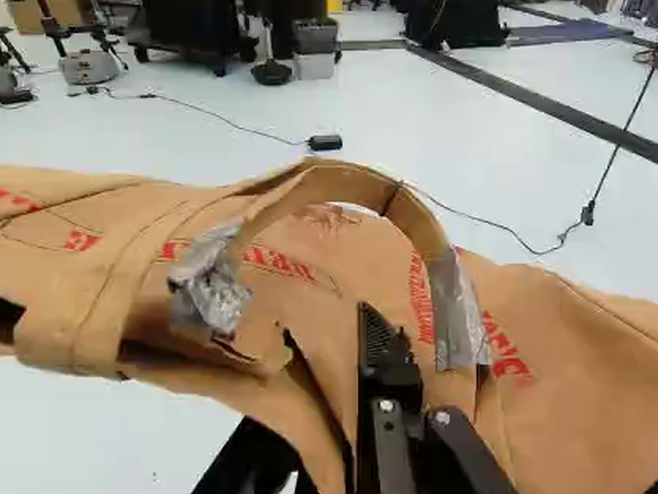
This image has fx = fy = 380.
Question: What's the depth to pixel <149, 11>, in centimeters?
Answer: Roughly 286 cm.

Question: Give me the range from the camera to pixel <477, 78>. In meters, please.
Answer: It's 3.07 m away.

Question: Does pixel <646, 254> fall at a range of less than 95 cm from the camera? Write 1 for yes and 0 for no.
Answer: 0

